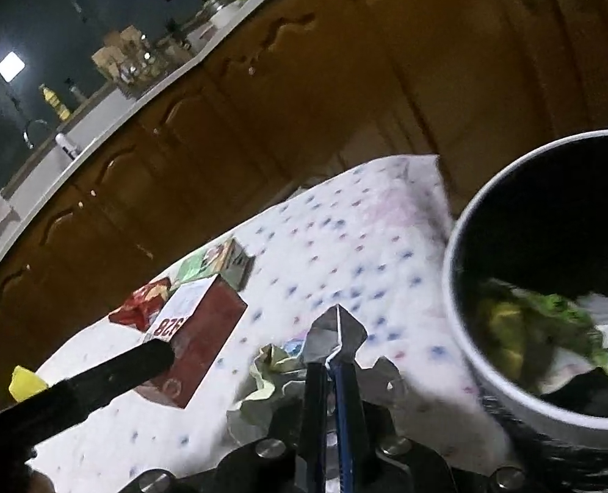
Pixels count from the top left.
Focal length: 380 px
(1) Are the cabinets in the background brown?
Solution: Yes, they are brown.
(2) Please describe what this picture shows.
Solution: A black gripper is positioned at a crumpled piece of paper on a white cloth with coloured spots, with boxes and other small items to the left, an open round bin holding refuse to the right, and a kitchen counter behind.
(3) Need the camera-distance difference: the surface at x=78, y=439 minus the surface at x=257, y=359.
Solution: roughly 20.5 cm
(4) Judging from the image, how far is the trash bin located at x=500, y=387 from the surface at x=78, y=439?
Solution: roughly 45.6 cm
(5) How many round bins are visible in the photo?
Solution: One.
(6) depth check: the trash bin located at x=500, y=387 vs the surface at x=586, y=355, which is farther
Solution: the surface at x=586, y=355
